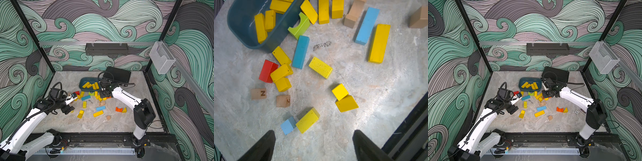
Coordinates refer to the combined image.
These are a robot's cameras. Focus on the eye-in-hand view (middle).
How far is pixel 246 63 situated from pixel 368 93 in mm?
395

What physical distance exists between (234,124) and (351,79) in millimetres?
404

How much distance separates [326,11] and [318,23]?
0.114ft

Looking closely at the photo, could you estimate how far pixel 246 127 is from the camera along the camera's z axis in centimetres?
27.6

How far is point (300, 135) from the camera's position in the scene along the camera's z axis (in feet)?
0.832

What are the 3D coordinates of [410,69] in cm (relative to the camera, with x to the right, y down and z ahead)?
(21.8, -2.6, 23.8)

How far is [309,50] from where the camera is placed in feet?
0.885

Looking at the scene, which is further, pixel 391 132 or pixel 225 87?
pixel 225 87

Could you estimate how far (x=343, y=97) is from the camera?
0.231m

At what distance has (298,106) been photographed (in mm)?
261

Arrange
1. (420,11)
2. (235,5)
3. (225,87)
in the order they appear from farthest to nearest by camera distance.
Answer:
(225,87) → (235,5) → (420,11)

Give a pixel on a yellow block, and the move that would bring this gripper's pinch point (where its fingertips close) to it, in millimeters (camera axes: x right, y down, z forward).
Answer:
(347,103), offset (69, 1, 128)

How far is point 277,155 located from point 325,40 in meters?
0.352

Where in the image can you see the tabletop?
(384, 100)

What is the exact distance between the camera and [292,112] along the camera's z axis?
26.1cm

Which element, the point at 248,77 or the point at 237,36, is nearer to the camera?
the point at 237,36

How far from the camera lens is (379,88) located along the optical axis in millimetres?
241

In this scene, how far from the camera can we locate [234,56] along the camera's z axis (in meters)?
0.302

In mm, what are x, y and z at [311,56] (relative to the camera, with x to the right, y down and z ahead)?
(-28, -67, 268)
